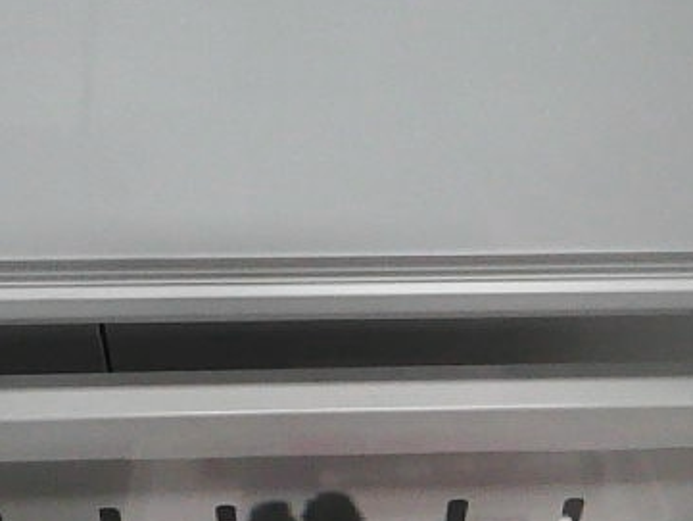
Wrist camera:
### What's the camera's distance to pixel <619, 54> (metres)?
~0.225 meters.

### Does pixel <250, 158> appear deeper in the image than pixel <47, 439>?
No.

### Looking at this photo, what's the depth of pixel <75, 148> (metres)?
~0.229 meters.

